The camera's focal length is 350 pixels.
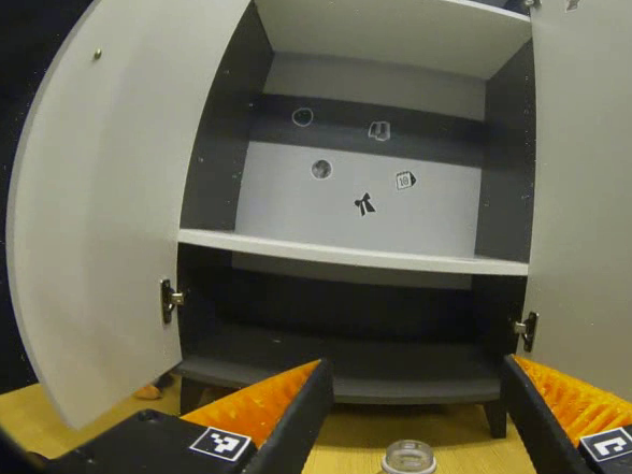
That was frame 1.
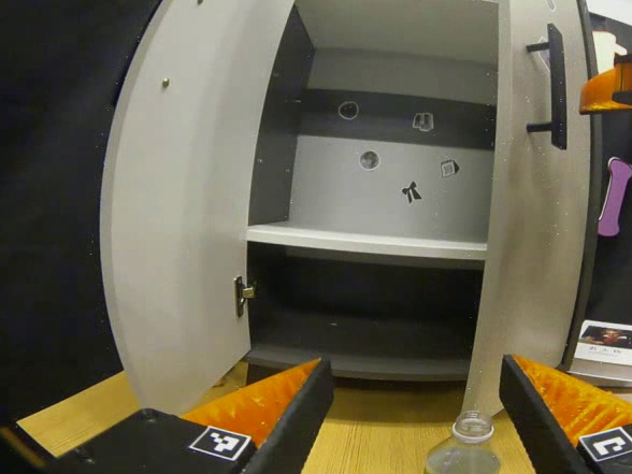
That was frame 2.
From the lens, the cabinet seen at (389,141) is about 0.656 m away.
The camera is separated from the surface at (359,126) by 0.662 m.
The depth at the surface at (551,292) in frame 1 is 0.322 m.
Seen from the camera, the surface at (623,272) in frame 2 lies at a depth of 0.792 m.
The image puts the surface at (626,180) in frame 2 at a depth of 0.741 m.
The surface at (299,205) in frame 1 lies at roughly 0.662 m from the camera.
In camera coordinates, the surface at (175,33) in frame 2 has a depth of 0.200 m.
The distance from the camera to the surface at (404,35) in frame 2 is 0.542 m.
